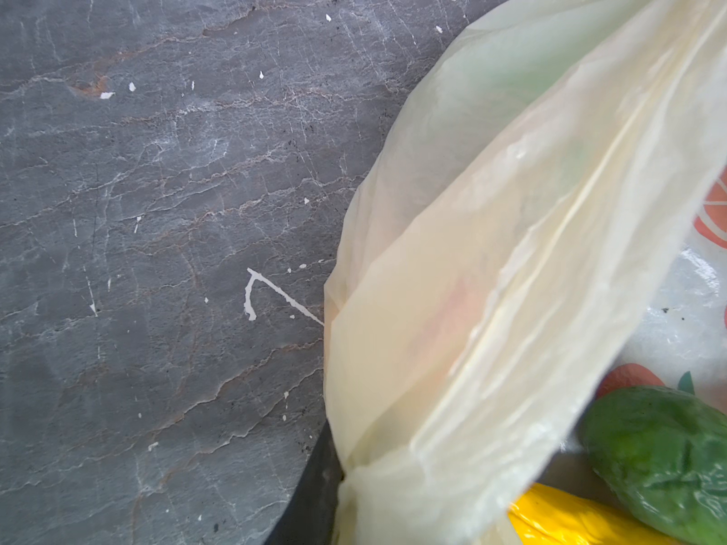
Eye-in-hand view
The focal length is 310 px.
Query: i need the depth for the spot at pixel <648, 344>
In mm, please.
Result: 173
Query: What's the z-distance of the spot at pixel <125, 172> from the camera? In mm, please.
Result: 170
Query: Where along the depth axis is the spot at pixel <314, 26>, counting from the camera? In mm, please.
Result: 197
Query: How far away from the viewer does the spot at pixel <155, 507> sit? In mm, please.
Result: 143
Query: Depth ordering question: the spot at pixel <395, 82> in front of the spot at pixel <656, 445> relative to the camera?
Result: No.
